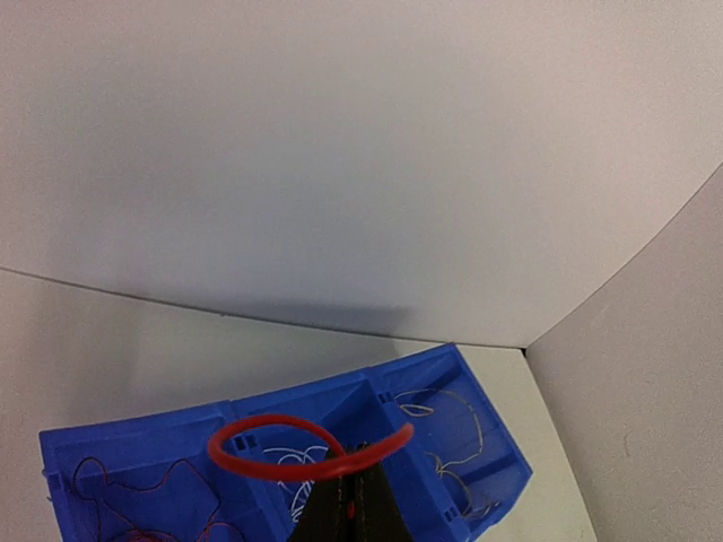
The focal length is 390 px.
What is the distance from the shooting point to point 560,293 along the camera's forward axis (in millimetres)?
648

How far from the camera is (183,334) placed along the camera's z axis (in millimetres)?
420

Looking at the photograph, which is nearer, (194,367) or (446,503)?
(446,503)

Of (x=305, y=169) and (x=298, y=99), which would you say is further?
(x=305, y=169)

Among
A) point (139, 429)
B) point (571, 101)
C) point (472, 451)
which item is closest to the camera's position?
point (139, 429)

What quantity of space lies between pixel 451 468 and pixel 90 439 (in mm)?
440

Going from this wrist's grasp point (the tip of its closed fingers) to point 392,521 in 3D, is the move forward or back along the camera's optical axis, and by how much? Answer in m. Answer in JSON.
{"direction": "back", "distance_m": 0.033}

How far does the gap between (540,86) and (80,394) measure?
1.823 ft

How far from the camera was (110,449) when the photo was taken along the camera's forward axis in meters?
0.227

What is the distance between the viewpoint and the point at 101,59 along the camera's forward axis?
0.735 ft

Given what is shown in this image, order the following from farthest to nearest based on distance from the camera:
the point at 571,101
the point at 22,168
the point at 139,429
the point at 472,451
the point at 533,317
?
the point at 533,317
the point at 472,451
the point at 571,101
the point at 22,168
the point at 139,429

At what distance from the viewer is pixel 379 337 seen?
0.589 meters

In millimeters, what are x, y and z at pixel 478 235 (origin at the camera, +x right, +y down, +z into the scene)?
(164, -37, 474)

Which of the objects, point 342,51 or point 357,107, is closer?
point 342,51

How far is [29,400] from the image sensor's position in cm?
26.9

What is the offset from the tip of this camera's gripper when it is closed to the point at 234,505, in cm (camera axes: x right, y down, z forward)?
(-9.9, 15.2, 18.1)

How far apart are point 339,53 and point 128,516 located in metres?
0.436

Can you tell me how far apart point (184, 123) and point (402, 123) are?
0.631ft

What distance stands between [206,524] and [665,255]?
0.824 meters

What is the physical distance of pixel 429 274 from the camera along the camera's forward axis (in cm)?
51.3

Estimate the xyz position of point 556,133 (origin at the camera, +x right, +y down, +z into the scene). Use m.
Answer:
(0.231, -0.147, 0.374)

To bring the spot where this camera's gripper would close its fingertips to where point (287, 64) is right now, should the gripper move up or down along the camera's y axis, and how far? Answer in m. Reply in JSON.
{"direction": "up", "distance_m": 0.209}

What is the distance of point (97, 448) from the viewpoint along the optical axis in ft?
0.714

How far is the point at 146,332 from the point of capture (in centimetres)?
39.4

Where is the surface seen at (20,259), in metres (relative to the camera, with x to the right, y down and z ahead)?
(-0.380, -0.006, 0.331)

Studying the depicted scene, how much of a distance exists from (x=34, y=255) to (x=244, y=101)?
0.301m

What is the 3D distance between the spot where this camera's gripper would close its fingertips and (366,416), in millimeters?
298
